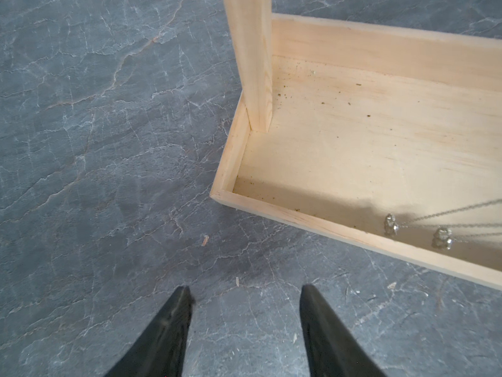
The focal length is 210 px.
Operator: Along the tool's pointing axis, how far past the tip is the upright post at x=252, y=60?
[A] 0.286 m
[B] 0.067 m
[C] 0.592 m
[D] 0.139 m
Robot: B
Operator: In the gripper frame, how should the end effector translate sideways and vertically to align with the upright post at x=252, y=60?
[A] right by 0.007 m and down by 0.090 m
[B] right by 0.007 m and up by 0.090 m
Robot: B
